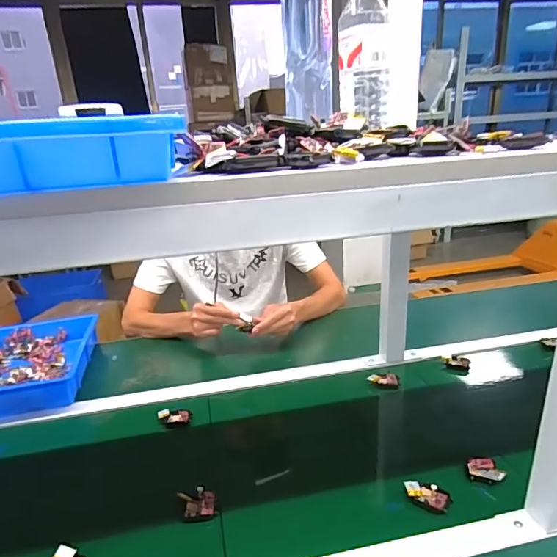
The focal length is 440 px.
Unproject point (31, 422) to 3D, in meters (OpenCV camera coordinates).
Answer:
(-0.418, 0.245, 0.729)

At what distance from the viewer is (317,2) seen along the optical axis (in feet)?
1.833

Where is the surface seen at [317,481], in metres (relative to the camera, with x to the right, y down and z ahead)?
(0.099, 0.519, 1.077)

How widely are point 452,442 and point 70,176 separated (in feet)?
2.647

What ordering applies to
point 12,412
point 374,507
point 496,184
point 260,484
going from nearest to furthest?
point 496,184
point 374,507
point 12,412
point 260,484

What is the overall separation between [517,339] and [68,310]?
2265mm

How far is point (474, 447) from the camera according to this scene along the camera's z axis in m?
0.803

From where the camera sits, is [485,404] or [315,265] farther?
[315,265]

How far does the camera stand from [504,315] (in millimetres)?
2018

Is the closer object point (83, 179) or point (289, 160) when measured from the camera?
point (83, 179)

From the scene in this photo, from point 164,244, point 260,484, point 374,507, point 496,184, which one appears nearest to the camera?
point 164,244

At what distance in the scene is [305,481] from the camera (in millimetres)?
1080

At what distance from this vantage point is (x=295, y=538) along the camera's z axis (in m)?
0.532

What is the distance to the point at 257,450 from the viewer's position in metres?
1.086

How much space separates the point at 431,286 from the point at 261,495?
2.085 meters

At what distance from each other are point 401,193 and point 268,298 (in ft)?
2.921

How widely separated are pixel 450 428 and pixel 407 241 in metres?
0.377

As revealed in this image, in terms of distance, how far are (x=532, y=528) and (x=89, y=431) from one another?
0.679m

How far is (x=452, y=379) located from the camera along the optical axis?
0.838 m

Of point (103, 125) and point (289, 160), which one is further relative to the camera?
point (289, 160)

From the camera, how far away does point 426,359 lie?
880 mm

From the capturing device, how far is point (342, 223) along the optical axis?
1.189ft

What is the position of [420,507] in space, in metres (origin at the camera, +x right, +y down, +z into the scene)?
(0.177, 0.287, 0.524)
